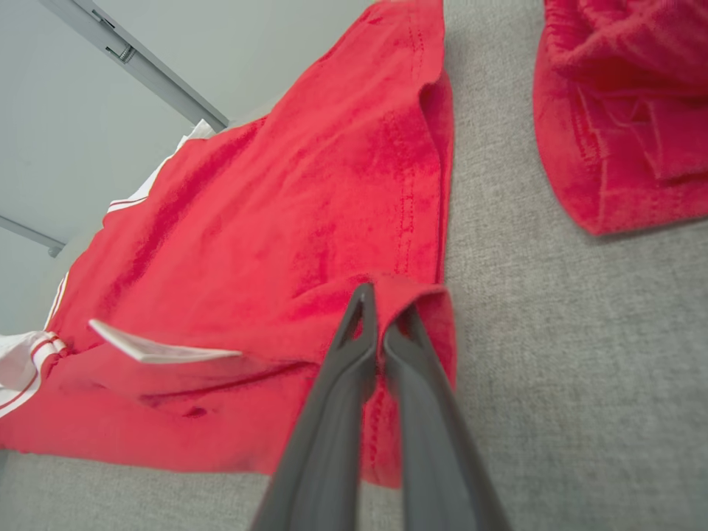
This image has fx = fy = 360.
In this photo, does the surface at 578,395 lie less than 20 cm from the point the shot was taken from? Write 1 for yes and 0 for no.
1
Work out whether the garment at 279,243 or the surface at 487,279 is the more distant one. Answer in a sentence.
The garment at 279,243 lies farther out.
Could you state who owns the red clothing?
The owner of the clothing cannot be determined from the photo.
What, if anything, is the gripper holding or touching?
A piece of red fabric.
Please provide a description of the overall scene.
A red garment with white, striped trim lies partly folded on a grey, fabric-like surface, with the dark jaws of a gripper at its near edge. Another piece of red fabric lies to the right. Pale grey panels are visible in the background at the upper left.
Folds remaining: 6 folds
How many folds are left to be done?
There are 6 folds remaining.
